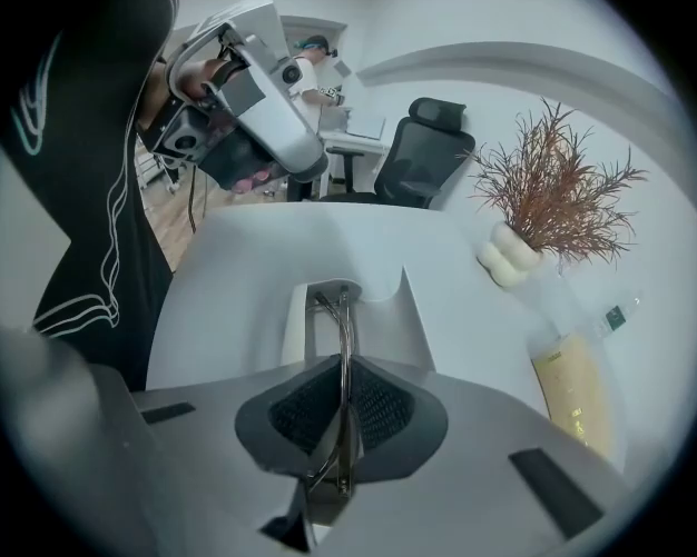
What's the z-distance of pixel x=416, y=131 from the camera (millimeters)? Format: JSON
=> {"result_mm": 771}
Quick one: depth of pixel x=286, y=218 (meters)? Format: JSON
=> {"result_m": 0.235}
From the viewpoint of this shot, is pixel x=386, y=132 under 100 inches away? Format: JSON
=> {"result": true}
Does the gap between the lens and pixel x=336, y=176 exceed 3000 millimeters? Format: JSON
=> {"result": false}
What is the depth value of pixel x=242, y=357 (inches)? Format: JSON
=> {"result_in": 4.4}
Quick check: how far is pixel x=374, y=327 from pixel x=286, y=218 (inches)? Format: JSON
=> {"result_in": 7.8}
